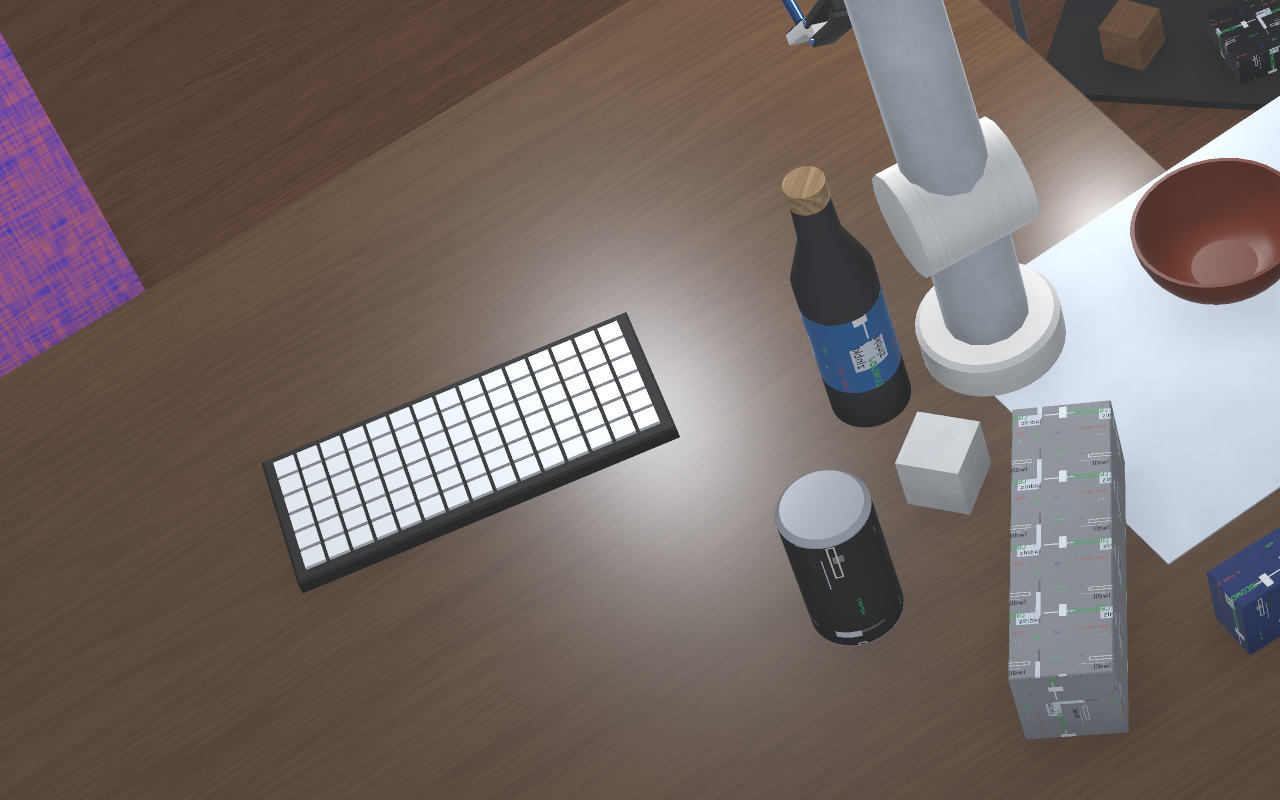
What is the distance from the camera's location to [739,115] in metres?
2.578

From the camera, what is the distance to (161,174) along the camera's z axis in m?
3.904

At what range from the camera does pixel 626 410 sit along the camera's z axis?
2.387 meters

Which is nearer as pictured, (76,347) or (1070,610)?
(1070,610)

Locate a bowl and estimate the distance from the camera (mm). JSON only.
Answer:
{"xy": [1211, 230], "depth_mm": 2366}

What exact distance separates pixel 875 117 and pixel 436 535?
49.4 cm

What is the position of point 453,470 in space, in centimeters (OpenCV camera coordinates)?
(-13.9, 5.2, 239.3)

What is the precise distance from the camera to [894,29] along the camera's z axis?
210.1 cm

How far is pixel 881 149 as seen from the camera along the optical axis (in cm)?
251.4

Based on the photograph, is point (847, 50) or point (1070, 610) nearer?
point (1070, 610)

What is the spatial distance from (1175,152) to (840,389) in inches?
51.08

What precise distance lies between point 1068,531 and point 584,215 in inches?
22.59

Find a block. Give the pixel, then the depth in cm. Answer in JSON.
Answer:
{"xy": [943, 462], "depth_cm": 224.1}

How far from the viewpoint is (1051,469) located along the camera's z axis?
2180 millimetres

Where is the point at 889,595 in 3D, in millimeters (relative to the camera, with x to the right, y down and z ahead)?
(170, 133, 2196)

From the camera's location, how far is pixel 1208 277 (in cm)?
234.0

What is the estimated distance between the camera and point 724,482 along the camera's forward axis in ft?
7.682

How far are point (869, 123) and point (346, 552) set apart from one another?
541 mm
